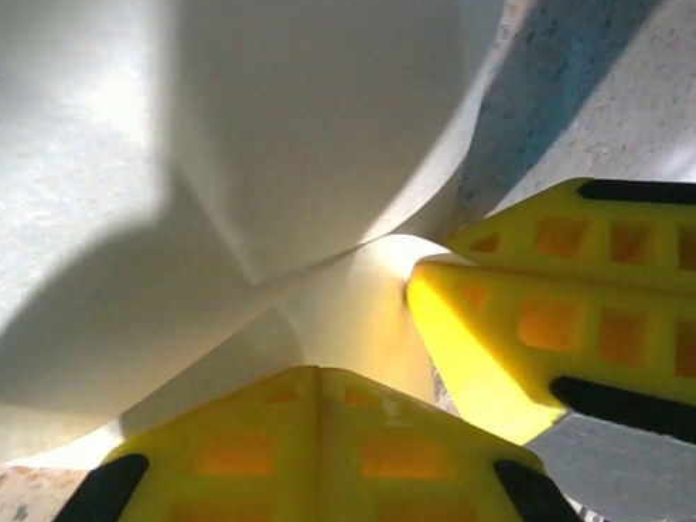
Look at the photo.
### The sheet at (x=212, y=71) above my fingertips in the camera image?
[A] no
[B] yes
[B] yes

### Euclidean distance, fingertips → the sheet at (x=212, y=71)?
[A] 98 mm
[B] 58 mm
[B] 58 mm

